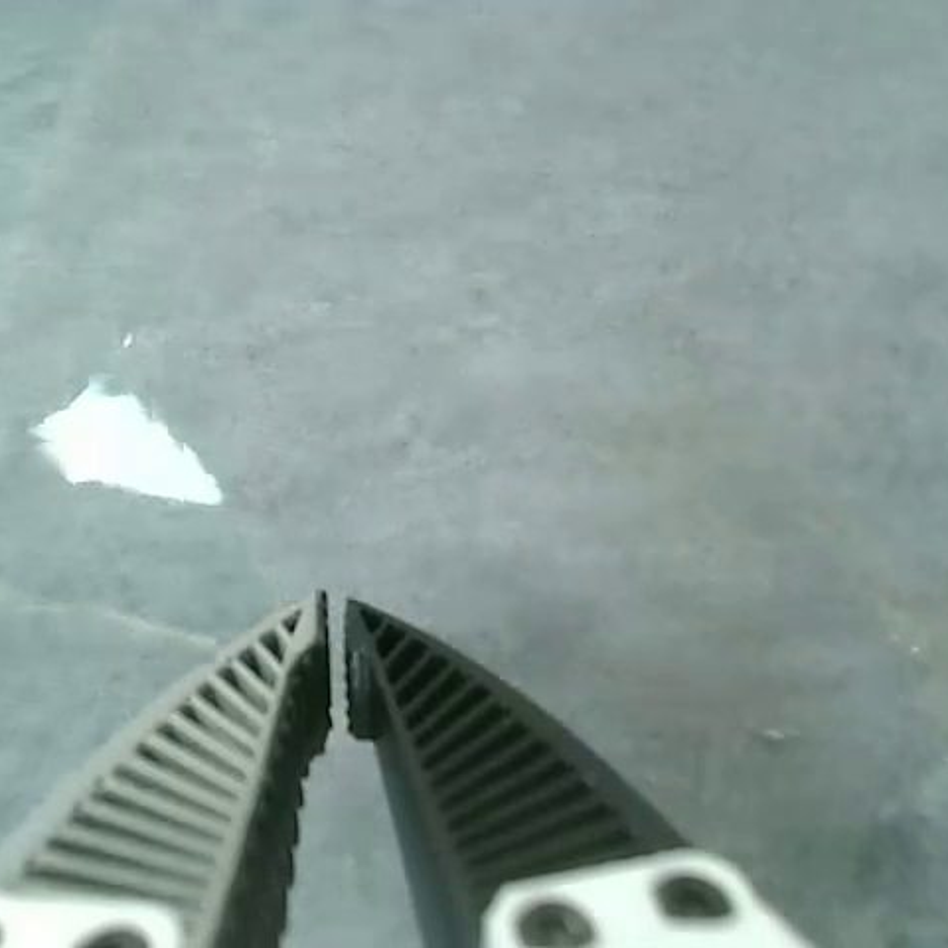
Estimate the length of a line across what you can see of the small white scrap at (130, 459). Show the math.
Physical size ≈ 2.0 cm
Edges: (107, 485), (165, 423)
Size in the image = √((165 - 107)² + (485 - 423)²) = 85 px
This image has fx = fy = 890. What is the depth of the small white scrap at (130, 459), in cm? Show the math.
Depth = focal length · physical size / size in the image = 890 · 2.0 / 85 = 20.9 cm
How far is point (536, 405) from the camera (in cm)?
20.8
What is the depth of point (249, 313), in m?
0.22
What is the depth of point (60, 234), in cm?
23.7
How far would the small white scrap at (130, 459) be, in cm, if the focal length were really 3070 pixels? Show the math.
Depth = focal length · physical size / size in the image = 3070 · 2.0 / 85 = 72.2 cm
